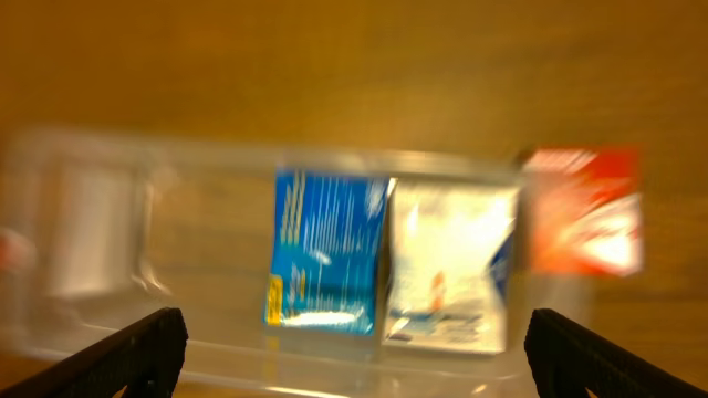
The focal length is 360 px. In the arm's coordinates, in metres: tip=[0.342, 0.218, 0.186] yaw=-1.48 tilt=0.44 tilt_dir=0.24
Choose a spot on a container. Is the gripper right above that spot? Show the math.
Container: at (141, 213)
Going straight down, the gripper lands at: (368, 243)
Gap right in the picture ~ -0.195 m
Gap up in the picture ~ 0.021 m
Picture right, in the arm's axes = (cos(yaw), sin(yaw)) = (cos(-1.48), sin(-1.48)) = (0.091, -0.996)
Picture up, in the arm's axes = (-sin(yaw), cos(yaw)) = (0.996, 0.091)
Move = gap right * picture right + gap up * picture up = -0.195 * (0.091, -0.996) + 0.021 * (0.996, 0.091) = (0.003, 0.196) m
New position = tip + move = (0.342, 0.218) + (0.003, 0.196) = (0.345, 0.414) m
Distance to move = sqrt(0.003**2 + 0.196**2) = 0.196 m
Lined up (within 0.02 m)? 0.196 >= 0.02, so no
